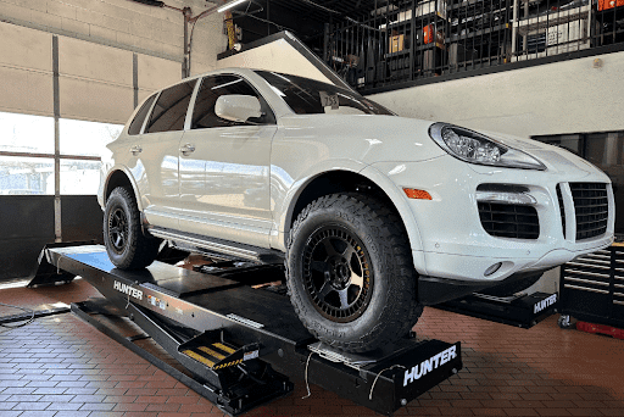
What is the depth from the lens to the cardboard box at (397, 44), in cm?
684.4
